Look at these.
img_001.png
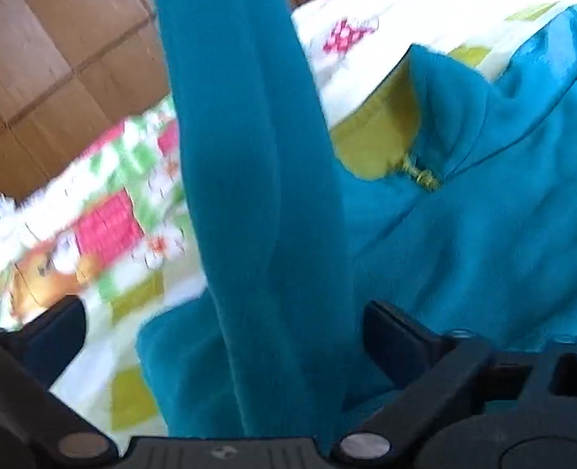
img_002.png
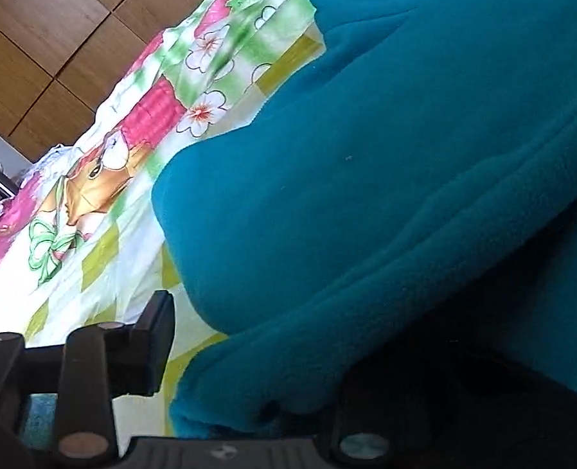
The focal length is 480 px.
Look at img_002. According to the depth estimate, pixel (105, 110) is 74.5 centimeters from the camera.
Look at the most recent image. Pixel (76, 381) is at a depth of 7.6 centimeters.
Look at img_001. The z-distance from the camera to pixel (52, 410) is 6.6 centimeters.
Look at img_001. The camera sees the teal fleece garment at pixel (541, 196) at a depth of 21.2 centimeters.
